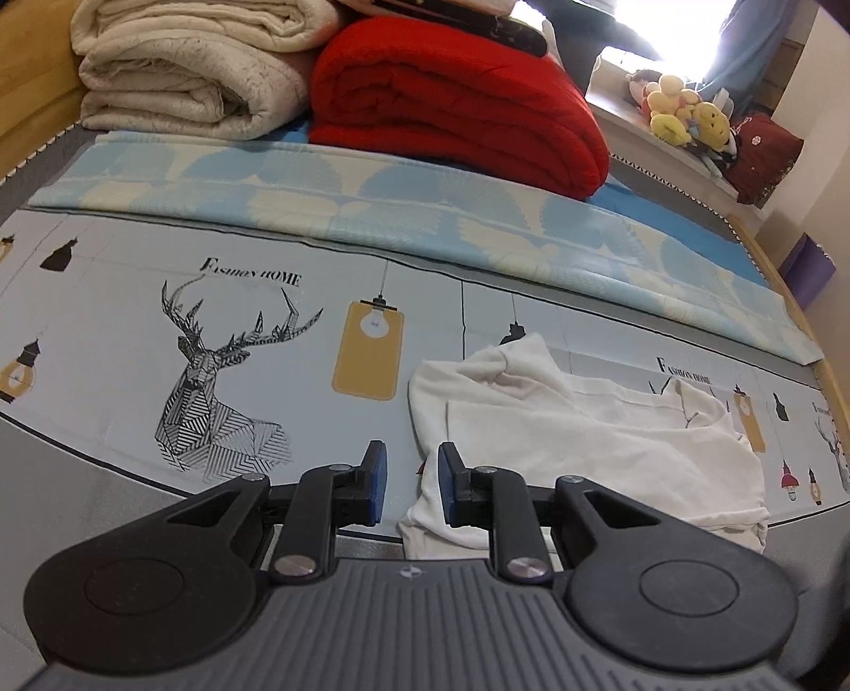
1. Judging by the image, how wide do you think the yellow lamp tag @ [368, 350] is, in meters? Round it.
I'd put it at 0.06 m.
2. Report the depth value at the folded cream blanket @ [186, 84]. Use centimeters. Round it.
I'd say 50 cm.
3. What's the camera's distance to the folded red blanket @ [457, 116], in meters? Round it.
That's 0.57 m.
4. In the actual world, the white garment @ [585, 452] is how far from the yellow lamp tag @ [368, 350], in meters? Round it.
That's roughly 0.23 m.
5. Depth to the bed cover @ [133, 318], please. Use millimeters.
The depth is 337 mm.
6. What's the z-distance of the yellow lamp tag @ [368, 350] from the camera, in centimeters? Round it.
Maybe 38 cm.
